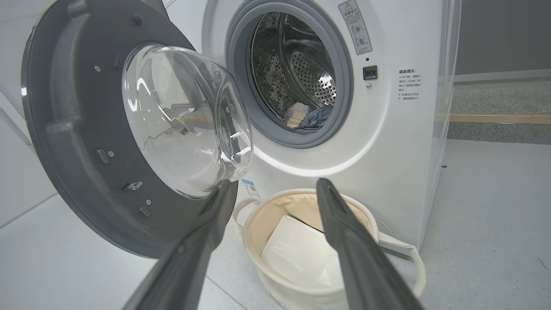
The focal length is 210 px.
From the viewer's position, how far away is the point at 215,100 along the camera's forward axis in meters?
0.38

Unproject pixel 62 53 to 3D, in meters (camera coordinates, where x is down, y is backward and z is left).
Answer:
(-0.108, -0.220, 0.231)

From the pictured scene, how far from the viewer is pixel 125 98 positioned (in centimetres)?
27.1

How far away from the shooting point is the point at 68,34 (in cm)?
23.1

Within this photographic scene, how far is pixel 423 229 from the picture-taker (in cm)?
46.1

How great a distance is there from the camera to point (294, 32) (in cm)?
72.0

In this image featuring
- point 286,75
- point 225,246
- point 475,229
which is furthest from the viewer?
point 286,75

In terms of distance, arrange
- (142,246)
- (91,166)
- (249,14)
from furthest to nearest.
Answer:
1. (249,14)
2. (142,246)
3. (91,166)

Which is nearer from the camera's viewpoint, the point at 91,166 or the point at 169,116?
the point at 91,166

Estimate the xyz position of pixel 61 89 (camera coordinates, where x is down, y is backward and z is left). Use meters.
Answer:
(-0.065, -0.212, 0.221)

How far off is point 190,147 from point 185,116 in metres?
0.05

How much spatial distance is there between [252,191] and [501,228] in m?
0.76

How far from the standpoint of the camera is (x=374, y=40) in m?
0.32

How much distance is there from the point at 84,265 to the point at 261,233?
845 mm

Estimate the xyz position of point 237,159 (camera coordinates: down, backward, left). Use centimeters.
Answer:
(1.3, -41.3, 7.2)

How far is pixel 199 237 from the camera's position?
0.239 ft

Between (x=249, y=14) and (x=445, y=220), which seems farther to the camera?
(x=445, y=220)

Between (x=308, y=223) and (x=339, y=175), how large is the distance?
0.600 feet

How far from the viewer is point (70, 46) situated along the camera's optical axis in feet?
0.73

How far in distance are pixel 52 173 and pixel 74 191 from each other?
2.6cm

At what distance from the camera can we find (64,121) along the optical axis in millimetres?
207

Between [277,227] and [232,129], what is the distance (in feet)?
1.05

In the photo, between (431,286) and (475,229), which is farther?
(475,229)
